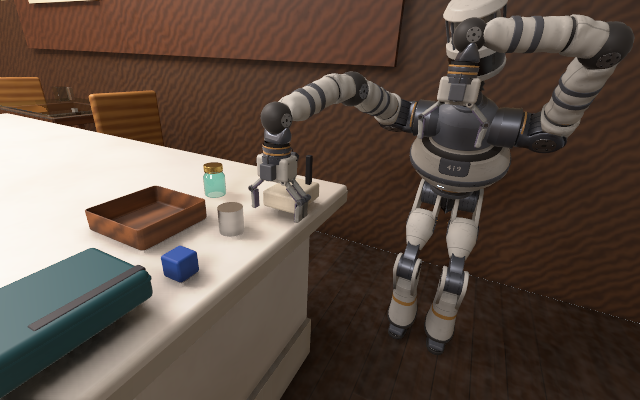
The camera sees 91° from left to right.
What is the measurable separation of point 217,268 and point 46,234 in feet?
1.335

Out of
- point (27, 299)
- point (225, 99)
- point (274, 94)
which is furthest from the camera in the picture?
point (225, 99)

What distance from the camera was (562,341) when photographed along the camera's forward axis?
4.659 ft

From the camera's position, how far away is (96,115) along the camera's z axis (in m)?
1.903

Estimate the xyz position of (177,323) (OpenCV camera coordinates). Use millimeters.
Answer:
(-214, 186, 472)

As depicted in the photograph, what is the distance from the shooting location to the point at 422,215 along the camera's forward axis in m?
1.229

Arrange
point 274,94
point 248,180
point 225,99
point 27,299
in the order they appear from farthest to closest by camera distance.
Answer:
point 225,99
point 274,94
point 248,180
point 27,299

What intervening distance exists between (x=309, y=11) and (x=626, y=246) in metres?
1.943

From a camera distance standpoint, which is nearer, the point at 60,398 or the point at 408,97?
the point at 60,398

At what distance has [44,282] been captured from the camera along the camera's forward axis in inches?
16.83

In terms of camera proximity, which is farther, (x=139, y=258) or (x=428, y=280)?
(x=428, y=280)

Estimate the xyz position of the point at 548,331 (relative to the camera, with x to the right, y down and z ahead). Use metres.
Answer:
(1.070, 0.616, 1.471)

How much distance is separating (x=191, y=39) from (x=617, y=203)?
8.374 feet

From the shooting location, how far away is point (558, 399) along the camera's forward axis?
1.167m

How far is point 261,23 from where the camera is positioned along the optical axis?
1.842 m

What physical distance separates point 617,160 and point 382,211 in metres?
1.108

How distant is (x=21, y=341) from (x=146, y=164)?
2.928 ft

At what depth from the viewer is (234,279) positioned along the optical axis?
1.889 feet

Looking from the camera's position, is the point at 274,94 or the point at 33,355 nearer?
the point at 33,355

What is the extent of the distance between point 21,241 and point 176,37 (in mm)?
1957

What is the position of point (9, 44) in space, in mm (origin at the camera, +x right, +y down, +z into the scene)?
(-3117, -1561, 3154)

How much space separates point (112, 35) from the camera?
2.415 meters

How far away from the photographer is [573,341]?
1423mm
